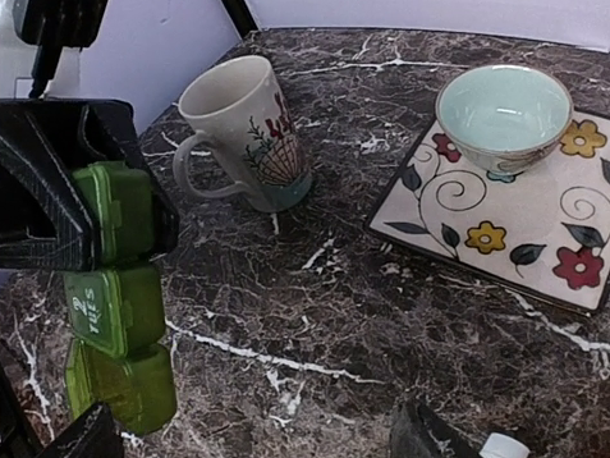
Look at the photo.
- If the camera were level and pointing due north, would the square cream plate at <541, 229> be toward the west or east?
- East
- To tow the square cream plate at <541, 229> closer to the centre of the photo, which side of it should the rope be tied to, right or left?
- Left
